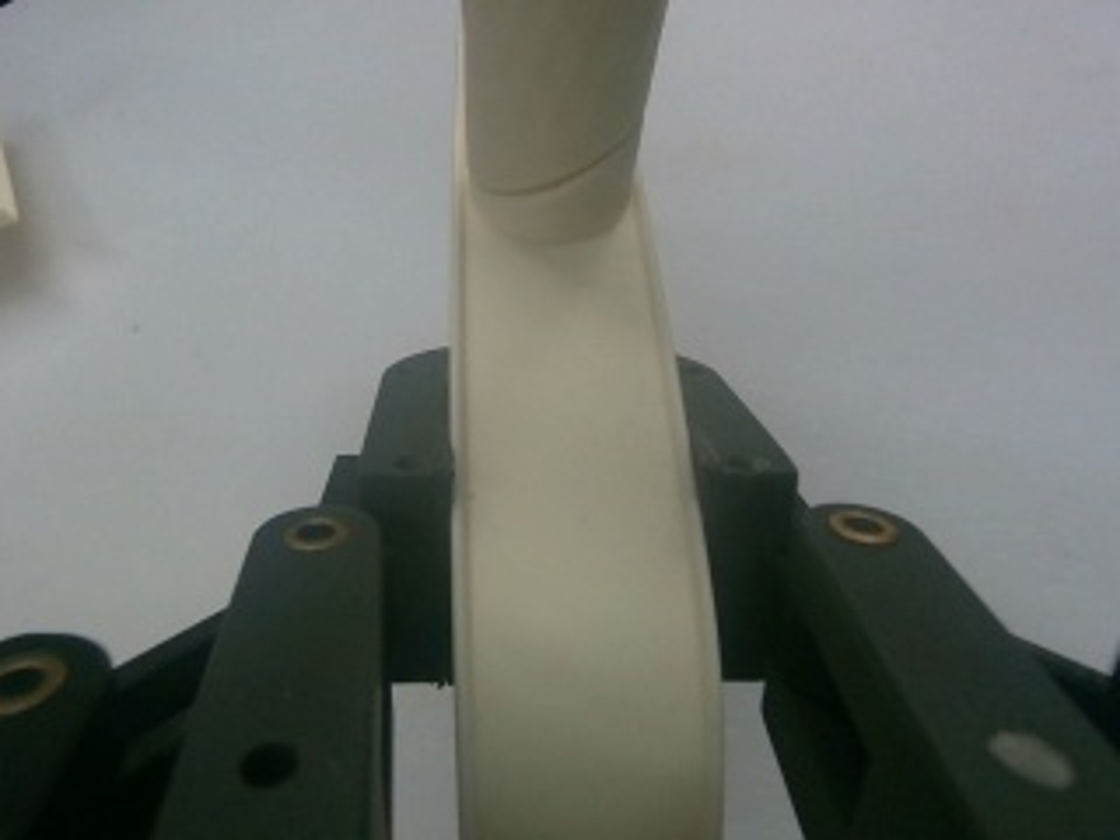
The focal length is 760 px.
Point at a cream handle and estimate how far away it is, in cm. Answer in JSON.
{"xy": [572, 579], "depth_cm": 7.6}
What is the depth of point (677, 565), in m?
0.08
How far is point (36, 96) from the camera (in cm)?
45.1
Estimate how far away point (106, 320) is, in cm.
30.5
